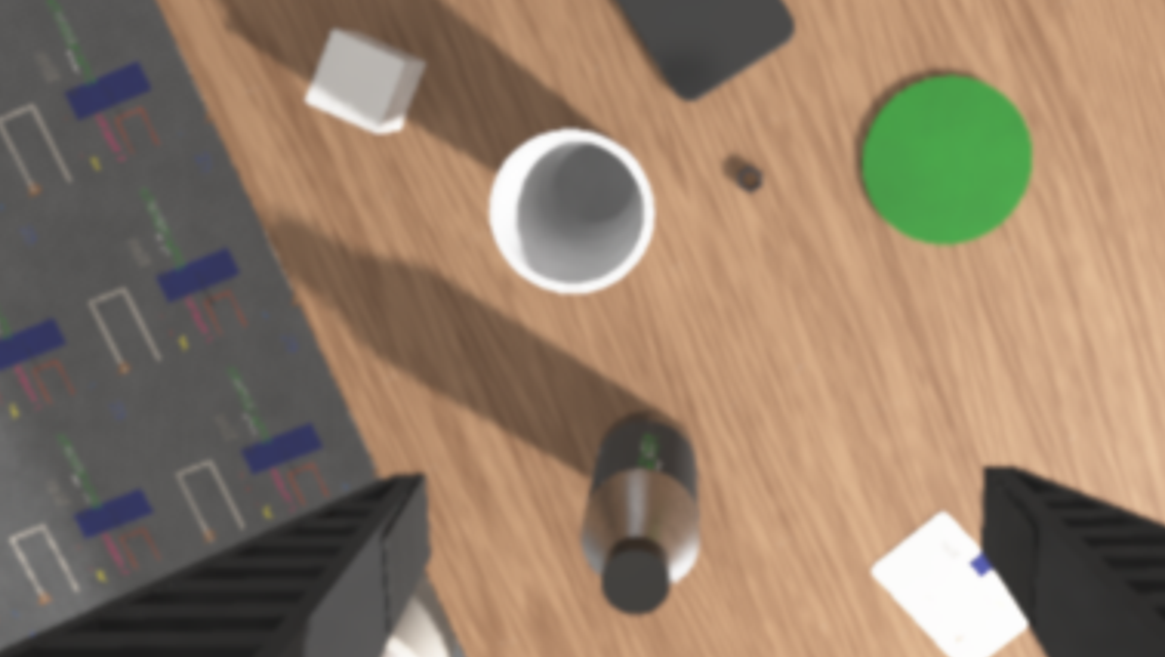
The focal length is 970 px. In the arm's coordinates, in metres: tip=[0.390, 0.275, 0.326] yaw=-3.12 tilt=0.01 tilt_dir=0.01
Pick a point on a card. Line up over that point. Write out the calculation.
Card: pixel (950, 590)
Going straight down, the gripper lands at: (689, 214)
Offset right in the picture ≈ 0.148 m
Offset up in the picture ≈ -0.218 m
Picture right, in the arm's axes = (cos(yaw), sin(yaw)) = (cos(-3.12), sin(-3.12)) = (-1.000, -0.022)
Picture up, in the arm's axes = (-sin(yaw), cos(yaw)) = (0.022, -1.000)
Move = offset right · picture right + offset up · picture up = 0.148 · (-1.000, -0.022) + (-0.218) · (0.022, -1.000) = (-0.153, 0.215) m
Goal = tip + move = (0.390, 0.275) + (-0.153, 0.215) = (0.237, 0.490) m
Distance to move = √((-0.153)² + 0.215²) = 0.264 m
Lined up to begin with (within 0.02 m)? 0.264 ≥ 0.02, so no
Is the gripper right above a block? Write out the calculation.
Block: pixel (365, 81)
Going straight down, the gripper lands at: (689, 214)
Offset right in the picture ≈ -0.158 m
Offset up in the picture ≈ 0.073 m
Picture right, in the arm's axes = (cos(yaw), sin(yaw)) = (cos(-3.12), sin(-3.12)) = (-1.000, -0.022)
Picture up, in the arm's axes = (-sin(yaw), cos(yaw)) = (0.022, -1.000)
Move = offset right · picture right + offset up · picture up = -0.158 · (-1.000, -0.022) + 0.073 · (0.022, -1.000) = (0.160, -0.070) m
Goal = tip + move = (0.390, 0.275) + (0.160, -0.070) = (0.550, 0.205) m
Distance to move = √(0.160² + (-0.070)²) = 0.175 m
Lined up (within 0.02 m)? 0.175 ≥ 0.02, so no
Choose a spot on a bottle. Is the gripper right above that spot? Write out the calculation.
Bottle: pixel (642, 510)
Going straight down, the gripper lands at: (689, 214)
Offset right in the picture ≈ -0.023 m
Offset up in the picture ≈ -0.118 m
Picture right, in the arm's axes = (cos(yaw), sin(yaw)) = (cos(-3.12), sin(-3.12)) = (-1.000, -0.022)
Picture up, in the arm's axes = (-sin(yaw), cos(yaw)) = (0.022, -1.000)
Move = offset right · picture right + offset up · picture up = -0.023 · (-1.000, -0.022) + (-0.118) · (0.022, -1.000) = (0.020, 0.119) m
Goal = tip + move = (0.390, 0.275) + (0.020, 0.119) = (0.410, 0.394) m
Distance to move = √(0.020² + 0.119²) = 0.121 m
Lined up (within 0.02 m)? 0.121 ≥ 0.02, so no
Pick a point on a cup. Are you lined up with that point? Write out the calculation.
Cup: pixel (571, 211)
Going straight down, the gripper lands at: (689, 214)
Offset right in the picture ≈ -0.063 m
Offset up in the picture ≈ 0.003 m
Picture right, in the arm's axes = (cos(yaw), sin(yaw)) = (cos(-3.12), sin(-3.12)) = (-1.000, -0.022)
Picture up, in the arm's axes = (-sin(yaw), cos(yaw)) = (0.022, -1.000)
Move = offset right · picture right + offset up · picture up = -0.063 · (-1.000, -0.022) + 0.003 · (0.022, -1.000) = (0.063, -0.002) m
Goal = tip + move = (0.390, 0.275) + (0.063, -0.002) = (0.453, 0.273) m
Distance to move = √(0.063² + (-0.002)²) = 0.063 m
Lined up (within 0.02 m)? 0.063 ≥ 0.02, so no
